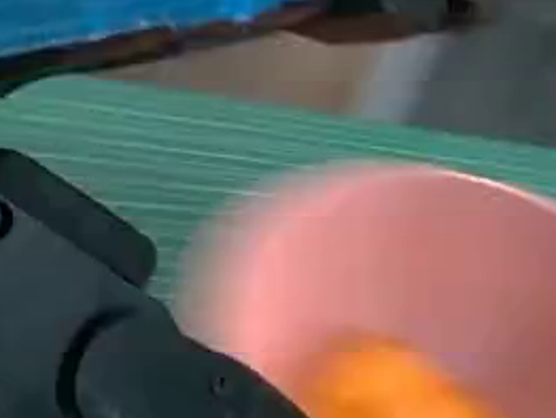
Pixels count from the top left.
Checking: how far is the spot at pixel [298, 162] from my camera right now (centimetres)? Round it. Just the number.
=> 46
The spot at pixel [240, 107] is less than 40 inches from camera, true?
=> yep
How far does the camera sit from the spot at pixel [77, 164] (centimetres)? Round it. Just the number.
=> 41
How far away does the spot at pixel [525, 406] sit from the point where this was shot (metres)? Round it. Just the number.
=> 0.34
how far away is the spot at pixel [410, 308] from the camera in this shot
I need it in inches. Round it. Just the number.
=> 13
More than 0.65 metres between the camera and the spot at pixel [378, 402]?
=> nope
